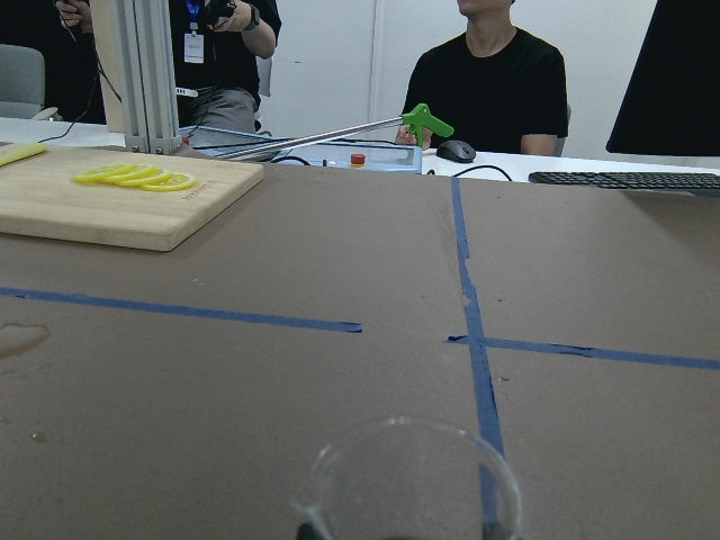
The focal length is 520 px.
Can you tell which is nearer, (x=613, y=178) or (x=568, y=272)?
(x=568, y=272)

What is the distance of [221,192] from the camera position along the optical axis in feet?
1.697

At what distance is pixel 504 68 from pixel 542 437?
1.319 metres

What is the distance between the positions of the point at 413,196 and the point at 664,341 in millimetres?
324

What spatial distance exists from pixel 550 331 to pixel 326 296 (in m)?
0.153

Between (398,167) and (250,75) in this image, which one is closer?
(398,167)

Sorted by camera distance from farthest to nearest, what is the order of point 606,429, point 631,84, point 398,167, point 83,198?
point 398,167
point 631,84
point 83,198
point 606,429

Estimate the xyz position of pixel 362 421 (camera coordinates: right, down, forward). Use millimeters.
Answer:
(1, 75, 253)

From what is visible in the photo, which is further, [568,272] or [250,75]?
[250,75]

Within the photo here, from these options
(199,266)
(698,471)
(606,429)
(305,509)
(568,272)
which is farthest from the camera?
(568,272)

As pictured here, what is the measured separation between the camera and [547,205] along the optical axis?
595 mm

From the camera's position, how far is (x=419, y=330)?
1.095 ft

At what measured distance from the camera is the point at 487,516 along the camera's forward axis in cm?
20.7

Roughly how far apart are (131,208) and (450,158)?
0.905 meters

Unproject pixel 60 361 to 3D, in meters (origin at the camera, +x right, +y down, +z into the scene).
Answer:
(-0.164, 0.051, 0.283)

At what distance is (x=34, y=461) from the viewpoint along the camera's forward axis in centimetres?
21.9

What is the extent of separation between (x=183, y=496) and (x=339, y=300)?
17.8 centimetres

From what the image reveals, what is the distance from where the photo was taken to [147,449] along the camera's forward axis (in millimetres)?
229

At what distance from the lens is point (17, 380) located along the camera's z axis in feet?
0.875

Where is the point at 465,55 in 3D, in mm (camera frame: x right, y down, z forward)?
(281, -575, 1406)

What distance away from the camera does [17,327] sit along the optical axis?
311mm

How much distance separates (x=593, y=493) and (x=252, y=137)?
1113 millimetres

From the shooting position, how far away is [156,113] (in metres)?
0.661
